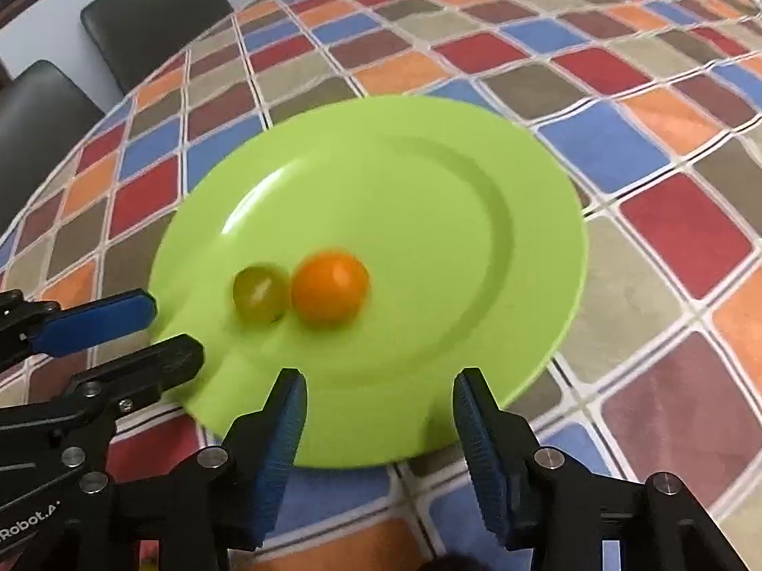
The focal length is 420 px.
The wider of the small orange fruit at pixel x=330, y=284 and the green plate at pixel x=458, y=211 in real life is the green plate.
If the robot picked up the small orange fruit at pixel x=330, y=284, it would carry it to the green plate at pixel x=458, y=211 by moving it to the right in the frame.
